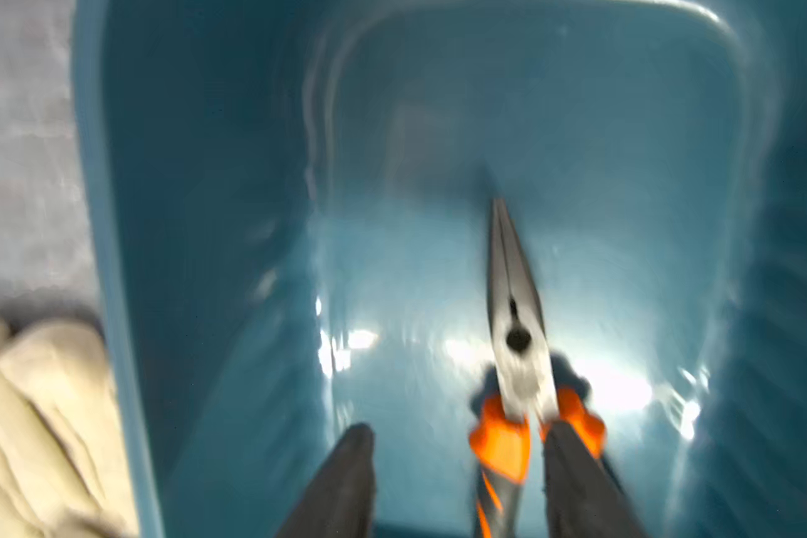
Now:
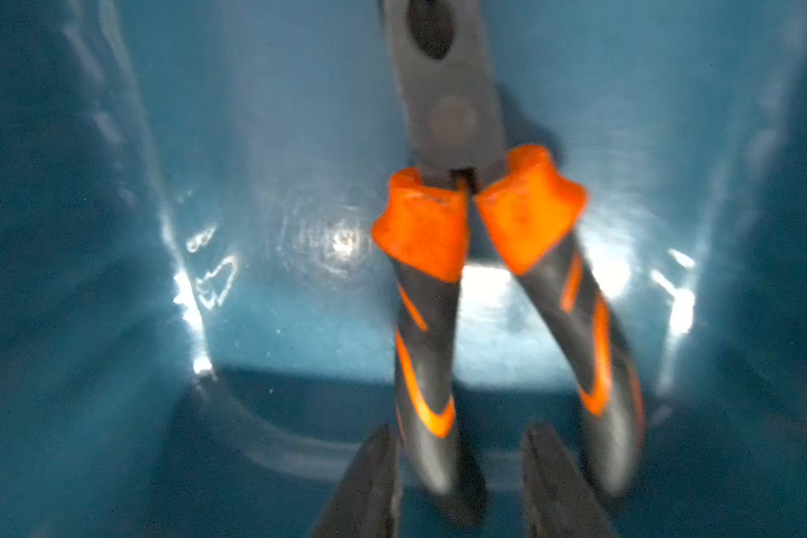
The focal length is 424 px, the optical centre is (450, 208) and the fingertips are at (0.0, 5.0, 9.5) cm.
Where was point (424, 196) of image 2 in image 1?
[506, 426]
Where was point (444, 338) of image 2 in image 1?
[513, 515]
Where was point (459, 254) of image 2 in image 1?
[525, 465]
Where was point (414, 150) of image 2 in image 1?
[502, 397]
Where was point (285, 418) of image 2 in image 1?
out of view
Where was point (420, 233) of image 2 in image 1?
[502, 449]
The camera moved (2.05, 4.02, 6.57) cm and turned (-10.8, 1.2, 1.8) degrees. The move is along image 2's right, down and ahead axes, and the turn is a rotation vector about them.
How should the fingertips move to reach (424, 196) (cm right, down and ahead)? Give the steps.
Same point in image 1: (506, 426)
Lens distortion: small, but non-square pixels can throw off triangulation
Depth ≈ 7.8 cm
Right of the camera = (x - centre x) × depth / focal length = (424 - 450) × 7.8 / 424 = -0.5 cm
Down from the camera = (y - centre y) × depth / focal length = (196 - 208) × 7.8 / 424 = -0.2 cm
From the fingertips = (right, down, depth) - fingertips = (-0.5, -0.2, 7.8) - (0.0, 5.0, 9.5) = (-0.5, -5.2, -1.7) cm
Between the fingers? no
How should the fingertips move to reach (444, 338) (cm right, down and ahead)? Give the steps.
Same point in image 1: (513, 515)
Lens distortion: small, but non-square pixels can throw off triangulation
Depth ≈ 9.2 cm
Right of the camera = (x - centre x) × depth / focal length = (444 - 450) × 9.2 / 424 = -0.1 cm
Down from the camera = (y - centre y) × depth / focal length = (338 - 208) × 9.2 / 424 = 2.8 cm
From the fingertips = (right, down, depth) - fingertips = (-0.1, 2.8, 9.2) - (0.0, 5.0, 9.5) = (-0.1, -2.2, -0.3) cm
Between the fingers? no
